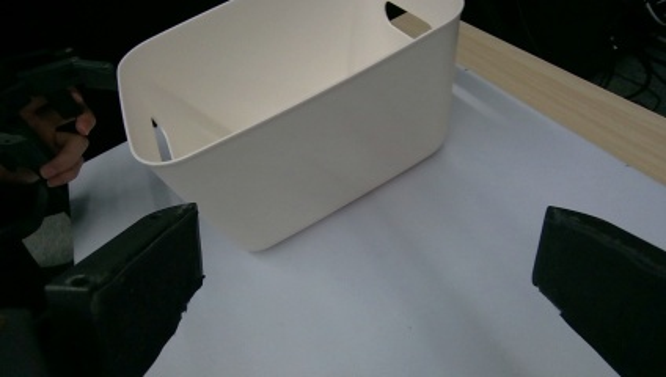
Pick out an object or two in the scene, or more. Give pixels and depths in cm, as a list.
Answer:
- bin (299, 118): 22.4 cm

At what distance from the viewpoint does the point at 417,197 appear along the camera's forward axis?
0.329 m

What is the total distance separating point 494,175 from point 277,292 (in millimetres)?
230

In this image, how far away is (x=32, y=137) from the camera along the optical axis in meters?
0.320

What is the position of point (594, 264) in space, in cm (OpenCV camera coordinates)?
(5.1, 1.5, 6.6)

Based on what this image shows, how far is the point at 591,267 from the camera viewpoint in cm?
6.7

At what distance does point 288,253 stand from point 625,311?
0.280 m

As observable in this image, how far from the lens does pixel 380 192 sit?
341 millimetres

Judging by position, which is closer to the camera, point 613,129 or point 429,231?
point 429,231

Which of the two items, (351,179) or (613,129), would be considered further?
(613,129)

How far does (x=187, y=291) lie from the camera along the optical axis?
0.082 meters

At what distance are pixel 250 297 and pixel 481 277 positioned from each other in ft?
0.645

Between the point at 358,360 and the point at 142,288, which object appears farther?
the point at 358,360

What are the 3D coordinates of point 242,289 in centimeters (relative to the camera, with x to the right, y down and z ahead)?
(-8.1, 9.2, 30.9)

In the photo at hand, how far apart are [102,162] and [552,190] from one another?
0.531m

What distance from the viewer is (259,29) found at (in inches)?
13.92

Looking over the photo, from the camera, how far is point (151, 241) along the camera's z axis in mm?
69

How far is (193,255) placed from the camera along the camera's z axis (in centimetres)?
8.4
